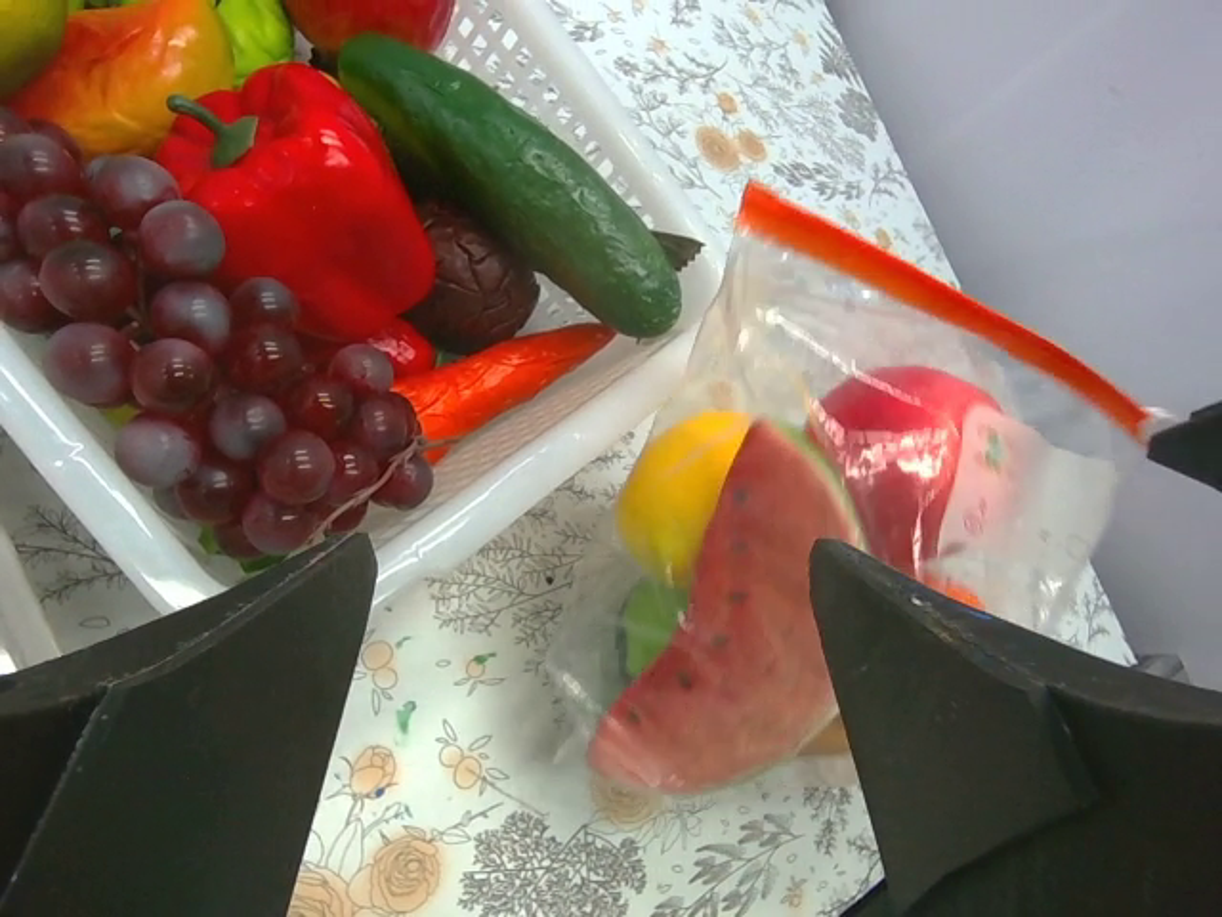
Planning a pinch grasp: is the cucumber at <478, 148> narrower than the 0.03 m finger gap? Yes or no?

no

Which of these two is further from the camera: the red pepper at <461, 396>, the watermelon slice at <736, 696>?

red pepper

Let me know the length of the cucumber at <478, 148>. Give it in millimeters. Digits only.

169

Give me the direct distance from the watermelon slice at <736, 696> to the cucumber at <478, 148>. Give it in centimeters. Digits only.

22.7

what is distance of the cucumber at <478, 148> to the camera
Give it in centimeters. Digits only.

29.1

